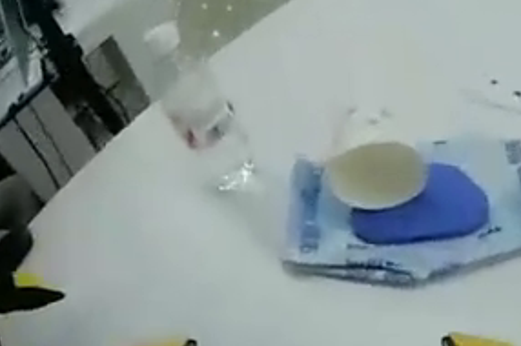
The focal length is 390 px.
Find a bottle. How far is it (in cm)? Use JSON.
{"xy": [194, 104], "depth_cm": 31.6}
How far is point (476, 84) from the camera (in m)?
0.398
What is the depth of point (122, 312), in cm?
32.1
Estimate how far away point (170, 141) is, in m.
0.495
